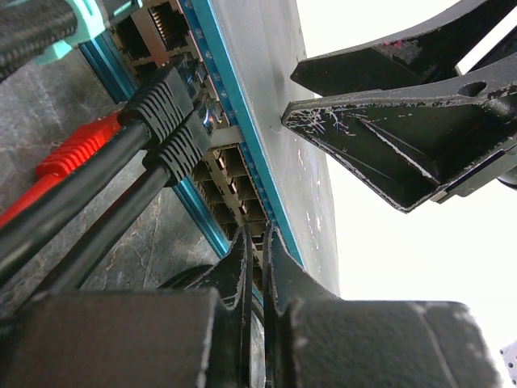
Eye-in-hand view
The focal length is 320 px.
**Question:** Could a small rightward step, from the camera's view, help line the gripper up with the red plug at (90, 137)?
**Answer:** No.

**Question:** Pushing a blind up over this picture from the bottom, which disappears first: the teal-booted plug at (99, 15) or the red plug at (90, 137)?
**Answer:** The red plug.

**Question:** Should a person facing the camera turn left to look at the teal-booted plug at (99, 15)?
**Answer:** No.

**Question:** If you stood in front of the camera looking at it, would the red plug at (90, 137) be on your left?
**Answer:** No.

